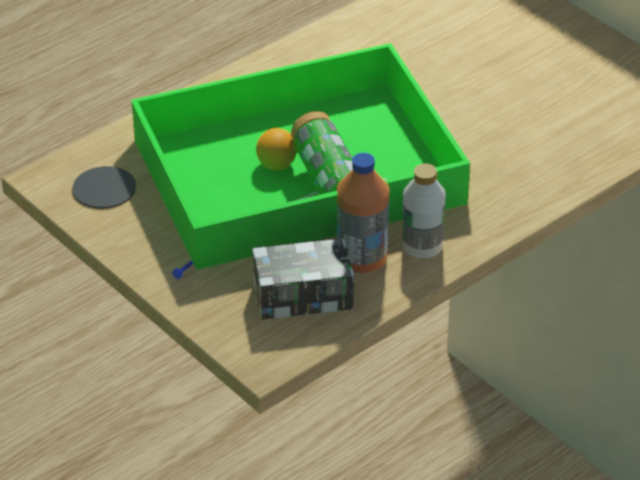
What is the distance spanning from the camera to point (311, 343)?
109.61 inches

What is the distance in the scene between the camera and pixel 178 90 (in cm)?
307.0

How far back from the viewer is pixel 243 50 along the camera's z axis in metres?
4.86

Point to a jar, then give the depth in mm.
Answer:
(321, 151), 2951 mm

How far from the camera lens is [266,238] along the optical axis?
290.0 cm

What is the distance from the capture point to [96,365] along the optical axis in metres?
4.09

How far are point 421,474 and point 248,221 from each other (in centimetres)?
114.1

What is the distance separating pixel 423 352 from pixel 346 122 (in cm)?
107.3

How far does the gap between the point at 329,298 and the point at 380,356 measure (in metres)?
1.31

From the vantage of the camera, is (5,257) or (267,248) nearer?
(267,248)

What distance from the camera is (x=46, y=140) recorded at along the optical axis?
4.61 m

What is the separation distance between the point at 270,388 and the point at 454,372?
1391mm

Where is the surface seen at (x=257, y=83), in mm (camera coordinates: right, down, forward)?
(-91, -228, 3107)

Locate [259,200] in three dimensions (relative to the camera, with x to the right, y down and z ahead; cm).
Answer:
(-8.5, -5.6, 299.7)

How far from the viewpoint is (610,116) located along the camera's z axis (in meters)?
3.14

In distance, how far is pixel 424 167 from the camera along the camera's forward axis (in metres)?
2.85

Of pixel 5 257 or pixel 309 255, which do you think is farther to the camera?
pixel 5 257

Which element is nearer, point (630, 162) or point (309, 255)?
point (309, 255)
